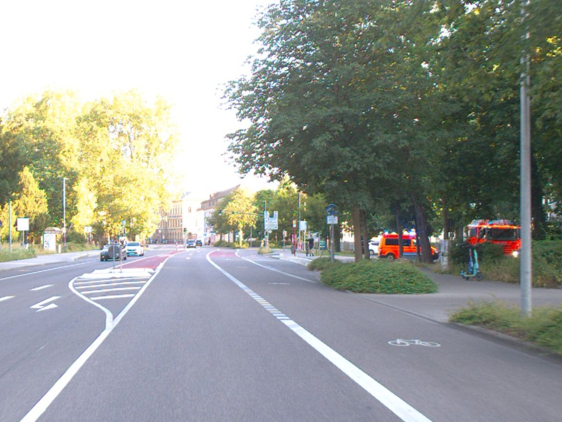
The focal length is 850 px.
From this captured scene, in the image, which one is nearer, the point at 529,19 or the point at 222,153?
the point at 529,19

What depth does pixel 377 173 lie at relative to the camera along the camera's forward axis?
29.0 meters

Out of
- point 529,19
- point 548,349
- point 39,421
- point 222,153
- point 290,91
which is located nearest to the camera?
point 39,421

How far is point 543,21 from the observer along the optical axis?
11439 millimetres

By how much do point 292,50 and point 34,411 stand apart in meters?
24.5

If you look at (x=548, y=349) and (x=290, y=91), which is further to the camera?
(x=290, y=91)

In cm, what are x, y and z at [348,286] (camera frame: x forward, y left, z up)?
(2698, -212, -227)

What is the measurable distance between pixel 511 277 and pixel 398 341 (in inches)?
683

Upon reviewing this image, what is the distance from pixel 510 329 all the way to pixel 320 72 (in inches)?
655

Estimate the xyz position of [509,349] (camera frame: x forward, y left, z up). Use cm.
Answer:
(1281, -336, -195)

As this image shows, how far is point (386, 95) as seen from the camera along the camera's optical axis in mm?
31492

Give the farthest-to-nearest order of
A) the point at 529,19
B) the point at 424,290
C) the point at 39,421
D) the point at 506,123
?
1. the point at 506,123
2. the point at 424,290
3. the point at 529,19
4. the point at 39,421

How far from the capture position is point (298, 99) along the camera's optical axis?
98.7 feet

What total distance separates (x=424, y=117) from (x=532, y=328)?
67.3 ft

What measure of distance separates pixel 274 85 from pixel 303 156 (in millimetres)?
3338

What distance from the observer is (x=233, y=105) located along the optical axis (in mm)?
31644

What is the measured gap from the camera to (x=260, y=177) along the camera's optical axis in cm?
3349

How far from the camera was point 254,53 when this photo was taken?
30154 mm

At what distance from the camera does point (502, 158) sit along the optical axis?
3232 cm

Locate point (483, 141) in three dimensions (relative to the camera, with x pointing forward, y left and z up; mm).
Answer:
(33516, -7748, 2555)

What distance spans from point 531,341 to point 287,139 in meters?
19.2

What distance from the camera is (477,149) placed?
3369cm

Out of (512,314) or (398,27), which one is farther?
(512,314)
